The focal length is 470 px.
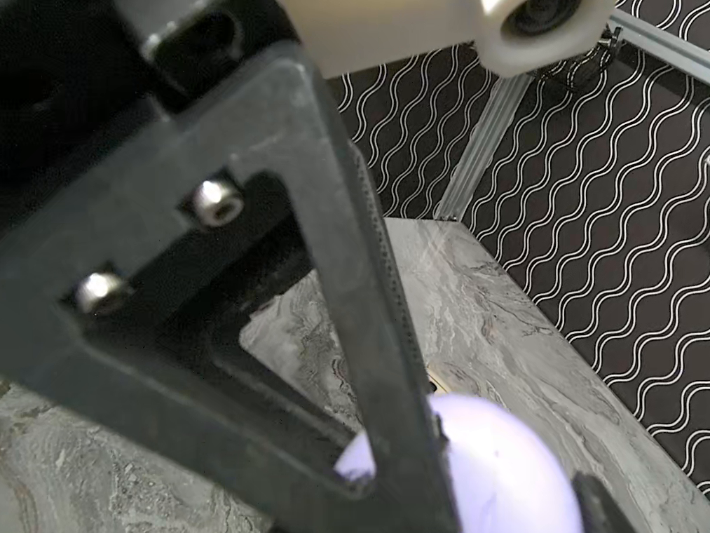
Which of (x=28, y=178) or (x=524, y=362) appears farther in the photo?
(x=524, y=362)

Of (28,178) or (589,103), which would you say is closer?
(28,178)

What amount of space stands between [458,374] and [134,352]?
47.8 cm

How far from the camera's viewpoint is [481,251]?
78.8 centimetres

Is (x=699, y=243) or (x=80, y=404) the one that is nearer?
(x=80, y=404)

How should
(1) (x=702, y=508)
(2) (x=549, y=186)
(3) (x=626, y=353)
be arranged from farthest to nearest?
(2) (x=549, y=186), (3) (x=626, y=353), (1) (x=702, y=508)

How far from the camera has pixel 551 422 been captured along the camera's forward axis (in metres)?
0.516

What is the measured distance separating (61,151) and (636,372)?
2.338 feet

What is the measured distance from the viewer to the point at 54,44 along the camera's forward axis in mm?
69

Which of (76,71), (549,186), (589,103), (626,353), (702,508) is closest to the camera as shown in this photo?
(76,71)

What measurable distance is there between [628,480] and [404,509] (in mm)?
541

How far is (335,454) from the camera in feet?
0.306

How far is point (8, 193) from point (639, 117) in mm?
726

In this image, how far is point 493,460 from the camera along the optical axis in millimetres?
80

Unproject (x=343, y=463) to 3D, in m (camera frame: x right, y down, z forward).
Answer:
(-0.001, 0.032, 0.085)

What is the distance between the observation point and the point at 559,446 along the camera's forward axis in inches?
19.35

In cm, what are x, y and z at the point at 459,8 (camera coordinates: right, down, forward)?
(2.4, -5.5, 10.1)

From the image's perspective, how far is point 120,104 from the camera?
7.9 cm

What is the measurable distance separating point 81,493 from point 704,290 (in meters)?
0.658

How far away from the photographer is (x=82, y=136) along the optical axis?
8.1 cm

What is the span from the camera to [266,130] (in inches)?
3.01

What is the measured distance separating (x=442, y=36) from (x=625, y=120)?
0.657 metres

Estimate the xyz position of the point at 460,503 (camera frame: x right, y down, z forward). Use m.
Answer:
(0.018, 0.037, 0.078)
